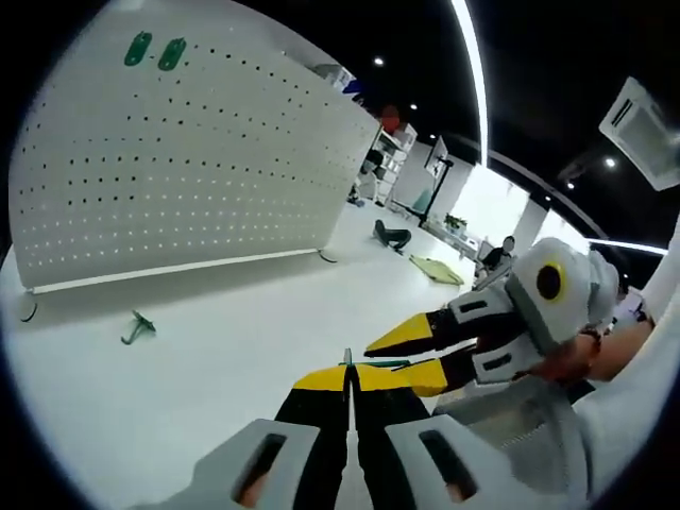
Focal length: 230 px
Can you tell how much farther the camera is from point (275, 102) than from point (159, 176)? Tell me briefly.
66 mm.
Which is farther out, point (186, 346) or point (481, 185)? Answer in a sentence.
Point (481, 185) sits farther back.
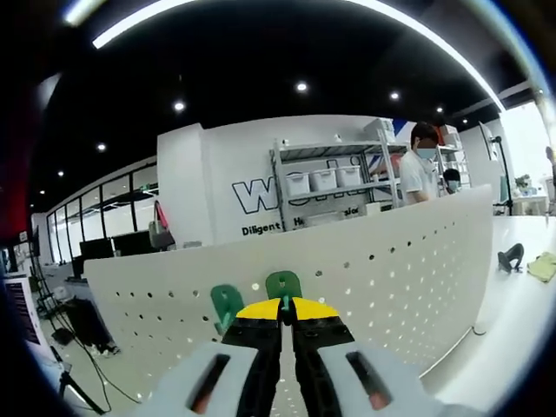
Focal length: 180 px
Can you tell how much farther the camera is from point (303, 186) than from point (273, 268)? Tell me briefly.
1921 mm.
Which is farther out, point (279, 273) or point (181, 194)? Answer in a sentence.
Point (181, 194) sits farther back.
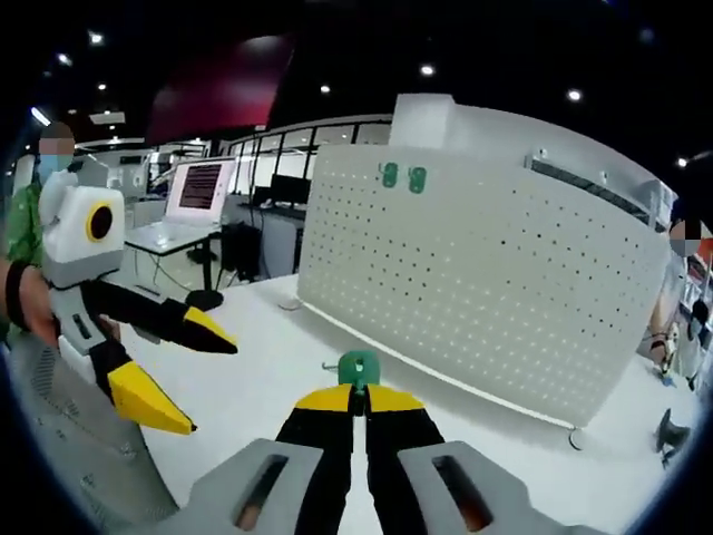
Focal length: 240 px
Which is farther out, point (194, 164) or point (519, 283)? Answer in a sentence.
Point (194, 164) sits farther back.
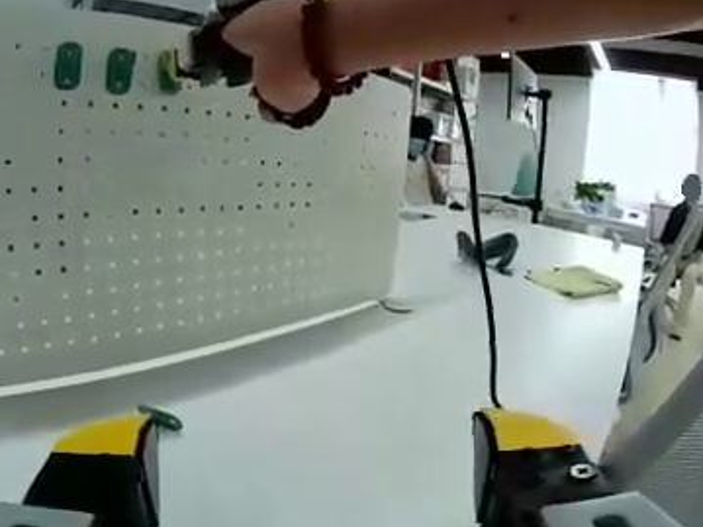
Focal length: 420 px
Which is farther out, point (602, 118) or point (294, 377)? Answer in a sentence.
Point (602, 118) sits farther back.
